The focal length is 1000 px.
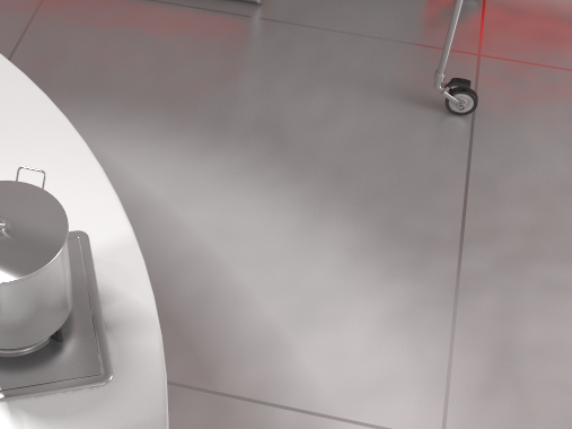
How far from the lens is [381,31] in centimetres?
348

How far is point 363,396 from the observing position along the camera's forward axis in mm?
2495

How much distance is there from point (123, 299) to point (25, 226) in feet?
0.80

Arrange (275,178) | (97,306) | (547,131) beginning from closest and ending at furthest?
(97,306) < (275,178) < (547,131)

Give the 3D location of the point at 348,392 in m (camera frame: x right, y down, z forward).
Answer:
(0.15, 0.44, 2.50)

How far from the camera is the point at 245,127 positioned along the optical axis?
3.11 m

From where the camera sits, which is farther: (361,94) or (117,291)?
(361,94)

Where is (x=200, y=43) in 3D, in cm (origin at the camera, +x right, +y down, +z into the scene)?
(-29, -57, 336)

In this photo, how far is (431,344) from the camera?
262 cm

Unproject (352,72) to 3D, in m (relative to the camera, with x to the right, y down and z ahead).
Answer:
(0.22, -0.46, 3.32)

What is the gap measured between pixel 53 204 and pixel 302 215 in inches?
60.6

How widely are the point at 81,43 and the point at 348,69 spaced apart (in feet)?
2.91

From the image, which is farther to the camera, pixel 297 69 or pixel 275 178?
pixel 297 69

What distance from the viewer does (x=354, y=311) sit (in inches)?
105

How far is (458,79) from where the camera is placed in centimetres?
314

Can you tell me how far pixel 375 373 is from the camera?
2.54 m

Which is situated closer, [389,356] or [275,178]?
[389,356]

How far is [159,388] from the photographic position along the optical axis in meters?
1.44

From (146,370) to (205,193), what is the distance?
148 cm

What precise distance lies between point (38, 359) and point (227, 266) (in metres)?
1.30

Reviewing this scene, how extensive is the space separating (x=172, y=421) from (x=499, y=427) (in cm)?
80

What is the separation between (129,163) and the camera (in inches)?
117

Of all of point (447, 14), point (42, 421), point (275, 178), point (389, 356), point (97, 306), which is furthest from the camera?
point (447, 14)
